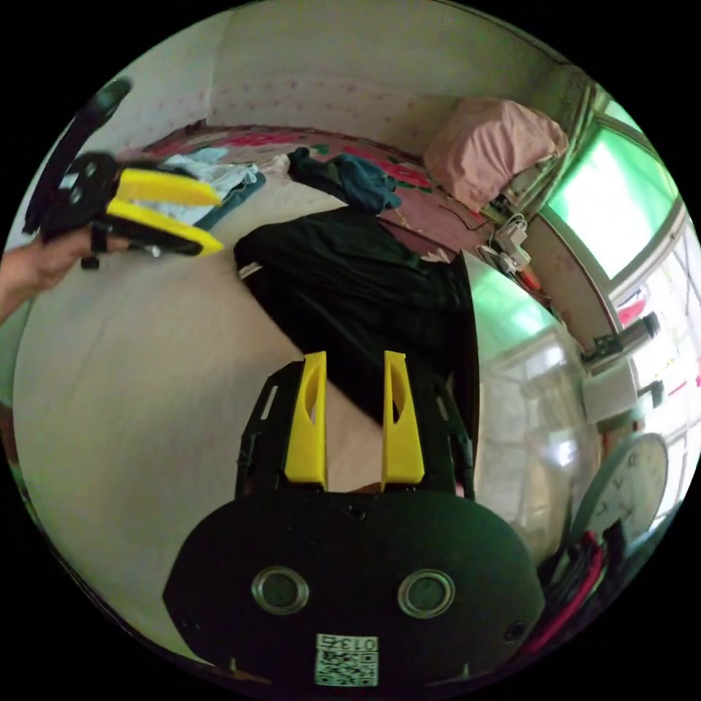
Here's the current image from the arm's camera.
Estimate the camera's range to the spot at (x=505, y=348). Tell me briefly.
=> 9.8 in from the camera.
Now find how far the spot at (x=436, y=209) is from the spot at (x=500, y=300). Tell me briefly.
=> They're about 23.7 in apart.
Roughly how far is the spot at (x=478, y=461) from the spot at (x=409, y=244) in the actual scene? Tell me briefly.
=> Best guess: 19.3 in.
